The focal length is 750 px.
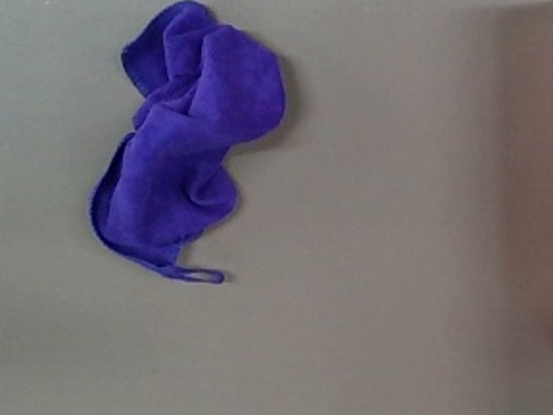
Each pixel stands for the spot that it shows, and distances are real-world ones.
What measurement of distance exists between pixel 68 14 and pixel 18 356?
0.274m

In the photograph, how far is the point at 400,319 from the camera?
1.926ft

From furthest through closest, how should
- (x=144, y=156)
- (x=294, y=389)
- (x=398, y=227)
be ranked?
1. (x=294, y=389)
2. (x=398, y=227)
3. (x=144, y=156)

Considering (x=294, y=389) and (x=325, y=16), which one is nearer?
(x=325, y=16)

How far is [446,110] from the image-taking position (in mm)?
548

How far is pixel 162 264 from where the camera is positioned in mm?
585

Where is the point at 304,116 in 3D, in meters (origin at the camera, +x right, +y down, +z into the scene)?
(0.022, -0.068, 0.566)

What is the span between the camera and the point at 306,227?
0.583 metres

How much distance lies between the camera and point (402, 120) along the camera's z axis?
1.819ft

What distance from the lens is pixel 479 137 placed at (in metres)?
0.548

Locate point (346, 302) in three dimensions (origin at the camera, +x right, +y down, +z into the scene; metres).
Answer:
(0.056, 0.076, 0.591)

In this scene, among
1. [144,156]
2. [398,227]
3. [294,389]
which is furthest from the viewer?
[294,389]

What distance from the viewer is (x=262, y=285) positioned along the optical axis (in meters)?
0.599

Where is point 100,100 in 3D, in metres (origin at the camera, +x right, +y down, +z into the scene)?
(-0.127, -0.079, 0.587)

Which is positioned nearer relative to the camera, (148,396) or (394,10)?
(394,10)

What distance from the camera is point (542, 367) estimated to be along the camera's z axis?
1.894 ft

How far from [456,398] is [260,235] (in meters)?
0.209

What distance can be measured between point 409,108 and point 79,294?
0.980 ft

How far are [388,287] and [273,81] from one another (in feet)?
0.599

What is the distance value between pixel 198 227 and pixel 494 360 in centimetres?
25.7

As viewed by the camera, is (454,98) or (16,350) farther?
(16,350)

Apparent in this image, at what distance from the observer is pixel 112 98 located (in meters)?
0.585

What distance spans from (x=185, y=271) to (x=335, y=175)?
13.9 cm
